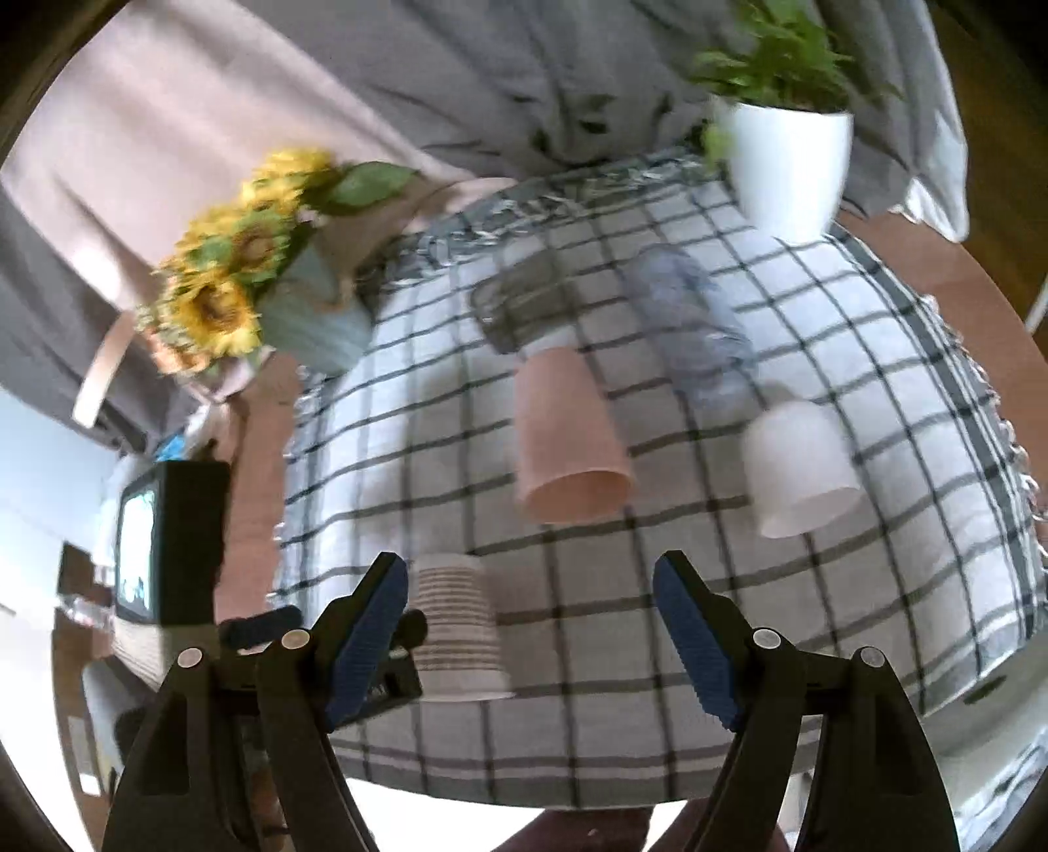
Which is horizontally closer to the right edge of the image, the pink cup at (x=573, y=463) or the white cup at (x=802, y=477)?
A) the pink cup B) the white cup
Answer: B) the white cup
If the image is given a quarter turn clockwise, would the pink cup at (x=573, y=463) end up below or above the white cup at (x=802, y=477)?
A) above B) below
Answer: A) above
